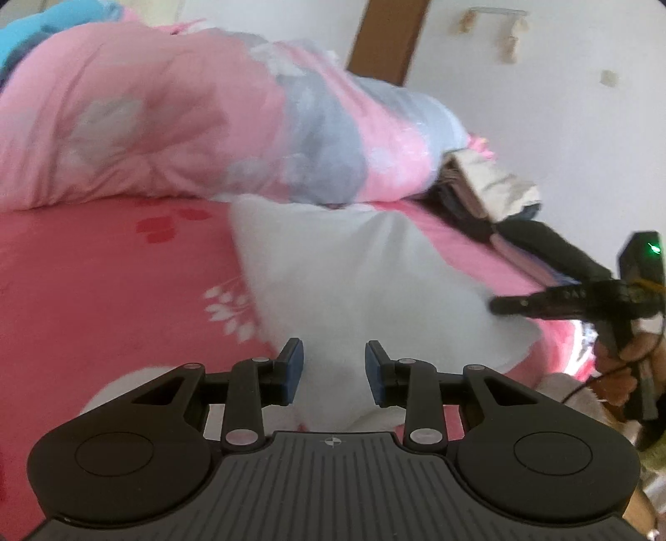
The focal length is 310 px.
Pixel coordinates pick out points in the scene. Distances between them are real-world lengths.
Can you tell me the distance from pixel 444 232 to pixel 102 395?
0.600 m

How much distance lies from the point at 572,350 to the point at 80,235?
659 millimetres

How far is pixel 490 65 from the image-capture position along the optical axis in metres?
1.333

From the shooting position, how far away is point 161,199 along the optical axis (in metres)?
0.386

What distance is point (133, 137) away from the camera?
29.7cm

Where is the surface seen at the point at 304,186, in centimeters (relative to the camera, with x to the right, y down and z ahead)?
(-4.6, -13.6, 46.6)

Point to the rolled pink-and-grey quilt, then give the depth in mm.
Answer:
[208, 125], 335 mm

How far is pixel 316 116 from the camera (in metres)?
0.406

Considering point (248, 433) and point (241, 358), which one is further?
point (241, 358)

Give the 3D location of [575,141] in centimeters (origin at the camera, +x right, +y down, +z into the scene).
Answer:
(114.7, -63.4, 105.0)

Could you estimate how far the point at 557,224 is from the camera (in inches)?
47.59

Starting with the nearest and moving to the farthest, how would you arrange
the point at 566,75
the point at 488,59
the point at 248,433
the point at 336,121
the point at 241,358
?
the point at 248,433 < the point at 241,358 < the point at 336,121 < the point at 566,75 < the point at 488,59

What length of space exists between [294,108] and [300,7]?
8.373 feet

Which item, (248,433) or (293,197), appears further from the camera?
(293,197)

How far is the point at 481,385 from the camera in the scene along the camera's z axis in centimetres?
7.9

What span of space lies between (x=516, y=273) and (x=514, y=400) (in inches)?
20.14

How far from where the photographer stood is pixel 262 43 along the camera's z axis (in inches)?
16.60

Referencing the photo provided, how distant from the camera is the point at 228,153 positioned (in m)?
0.372

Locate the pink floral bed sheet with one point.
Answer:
[104, 283]
